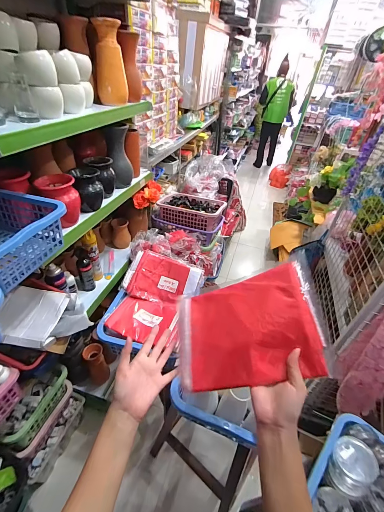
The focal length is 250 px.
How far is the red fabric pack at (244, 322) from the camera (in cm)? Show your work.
Endpoints: (178, 322), (323, 322)
True span ≈ 25.7 cm
Apparent span = 323 - 178 = 145 px
Distance from the camera = focal length · true span / apparent span = 250 · 25.7 / 145 = 44.3 cm
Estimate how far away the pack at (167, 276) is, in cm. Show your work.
Endpoints: (128, 268), (198, 293)
True span ≈ 30.6 cm
Apparent span = √((198 - 128)² + (293 - 268)²) = 74 px
Distance from the camera = focal length · true span / apparent span = 250 · 30.6 / 74 = 103.4 cm
